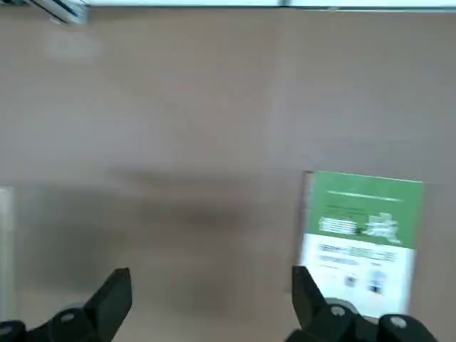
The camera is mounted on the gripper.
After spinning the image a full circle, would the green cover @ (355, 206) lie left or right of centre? Right
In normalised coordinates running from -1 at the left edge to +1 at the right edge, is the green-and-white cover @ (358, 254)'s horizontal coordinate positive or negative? Positive
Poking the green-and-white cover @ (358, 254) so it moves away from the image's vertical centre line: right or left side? Left
